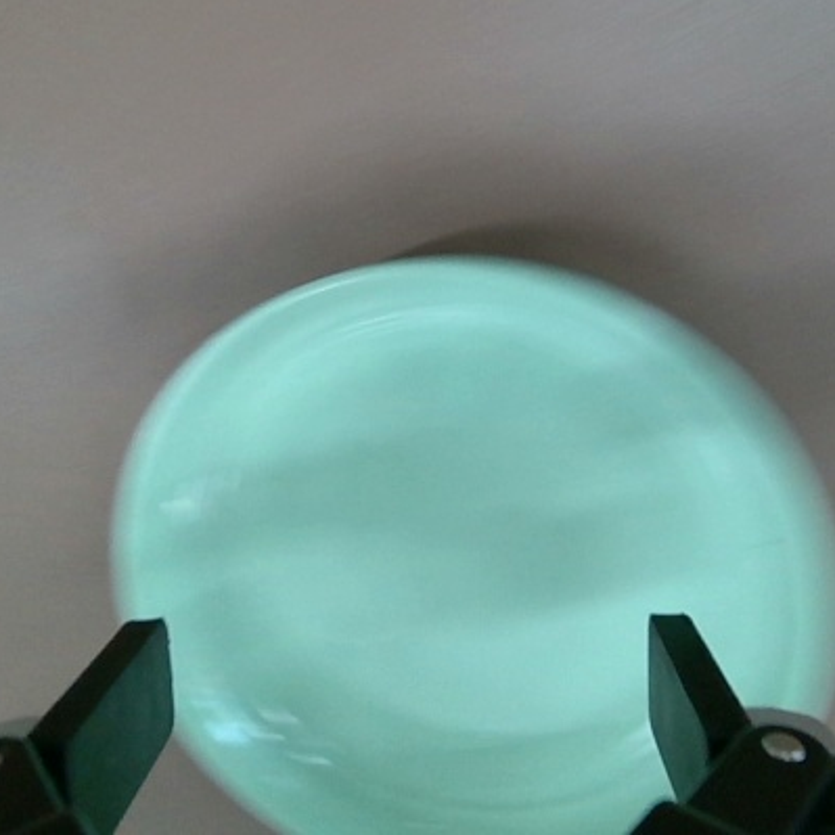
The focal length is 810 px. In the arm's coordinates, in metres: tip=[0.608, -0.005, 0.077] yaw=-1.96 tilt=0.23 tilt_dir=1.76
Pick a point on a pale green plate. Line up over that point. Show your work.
Pale green plate: at (419, 499)
Where the gripper would land: (474, 475)
Error right in the picture ≈ -0.017 m
Error up in the picture ≈ -0.009 m
Picture right, in the arm's axes = (cos(yaw), sin(yaw)) = (cos(-1.96), sin(-1.96)) = (-0.379, -0.925)
Picture up, in the arm's axes = (-sin(yaw), cos(yaw)) = (0.925, -0.379)
Move = error right × picture right + error up × picture up = -0.017 × (-0.379, -0.925) + (-0.009) × (0.925, -0.379) = (-0.002, 0.019) m
Goal = tip + move = (0.608, -0.005) + (-0.002, 0.019) = (0.606, 0.014) m
Distance to move = √((-0.002)² + 0.019²) = 0.019 m
Lined up before moving (within 0.02 m)? 0.019 < 0.02, so yes
